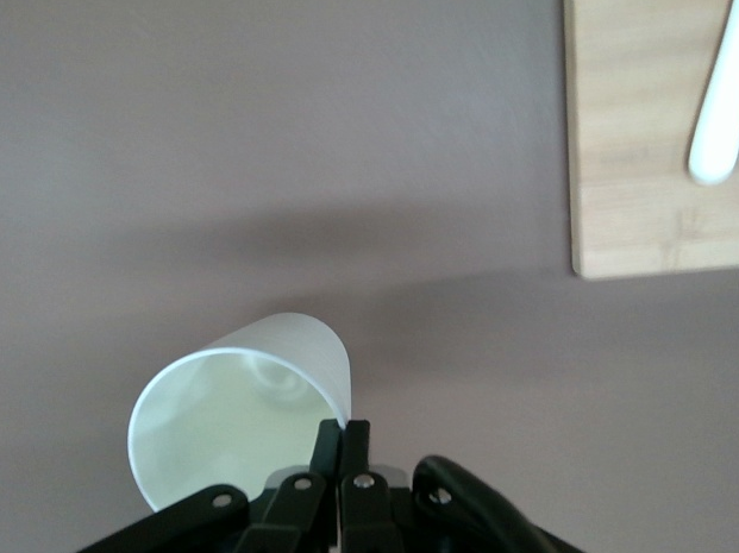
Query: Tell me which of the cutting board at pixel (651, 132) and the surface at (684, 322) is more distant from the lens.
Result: The surface at (684, 322)
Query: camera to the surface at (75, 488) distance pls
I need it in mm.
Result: Around 341mm
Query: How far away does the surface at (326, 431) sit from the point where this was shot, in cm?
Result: Around 14.9cm
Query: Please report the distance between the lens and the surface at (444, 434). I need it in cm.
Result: Around 30.6cm
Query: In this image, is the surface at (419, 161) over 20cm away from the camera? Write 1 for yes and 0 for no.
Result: 1
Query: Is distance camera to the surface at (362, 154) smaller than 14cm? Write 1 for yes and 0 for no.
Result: 0
